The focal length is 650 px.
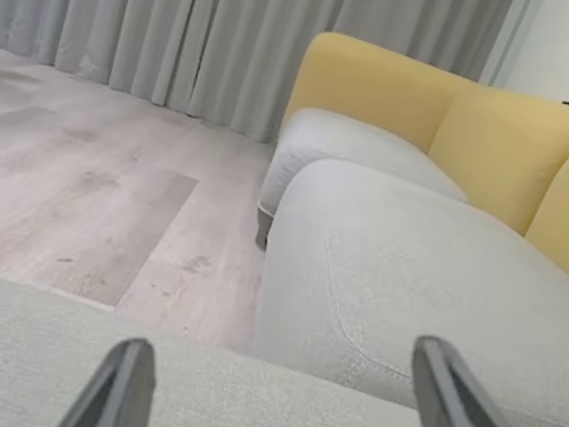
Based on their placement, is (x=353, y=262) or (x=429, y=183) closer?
(x=353, y=262)

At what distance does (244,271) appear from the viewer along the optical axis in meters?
1.69

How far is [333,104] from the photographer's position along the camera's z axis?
10.007 ft

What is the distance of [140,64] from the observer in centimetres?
370.0

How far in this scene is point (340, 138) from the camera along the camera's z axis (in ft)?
6.99

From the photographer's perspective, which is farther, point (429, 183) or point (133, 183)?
point (133, 183)

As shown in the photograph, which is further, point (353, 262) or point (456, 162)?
point (456, 162)

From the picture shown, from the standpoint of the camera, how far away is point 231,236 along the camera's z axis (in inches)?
76.16

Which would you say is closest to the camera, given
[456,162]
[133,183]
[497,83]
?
[133,183]

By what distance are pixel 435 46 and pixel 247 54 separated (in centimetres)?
102.5

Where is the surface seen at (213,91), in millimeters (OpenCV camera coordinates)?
(-393, -665, 3748)

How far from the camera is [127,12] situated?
11.939ft

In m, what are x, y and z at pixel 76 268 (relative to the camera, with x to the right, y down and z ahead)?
(-0.434, 0.116, 1.354)

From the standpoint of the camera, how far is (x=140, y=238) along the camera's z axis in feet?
5.42

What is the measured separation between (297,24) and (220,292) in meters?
2.47

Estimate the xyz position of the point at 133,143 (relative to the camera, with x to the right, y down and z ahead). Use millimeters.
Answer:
(-598, -272, 2651)

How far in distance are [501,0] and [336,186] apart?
2.81m

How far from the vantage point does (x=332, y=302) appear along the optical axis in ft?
2.38

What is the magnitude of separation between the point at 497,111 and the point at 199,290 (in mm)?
1267

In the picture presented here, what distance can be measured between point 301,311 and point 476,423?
2.264ft

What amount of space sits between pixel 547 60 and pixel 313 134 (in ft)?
4.44

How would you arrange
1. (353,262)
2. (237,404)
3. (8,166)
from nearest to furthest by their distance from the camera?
1. (237,404)
2. (353,262)
3. (8,166)

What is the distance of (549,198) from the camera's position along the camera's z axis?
64.47 inches
